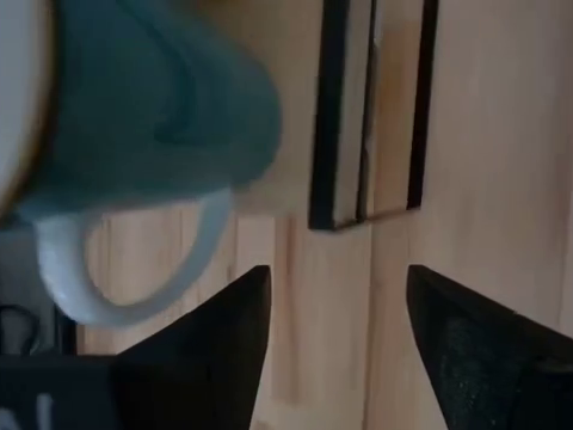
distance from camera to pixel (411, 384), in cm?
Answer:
The depth is 30.9 cm.
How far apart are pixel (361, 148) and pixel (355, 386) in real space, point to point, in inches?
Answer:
Approximately 9.7 in.
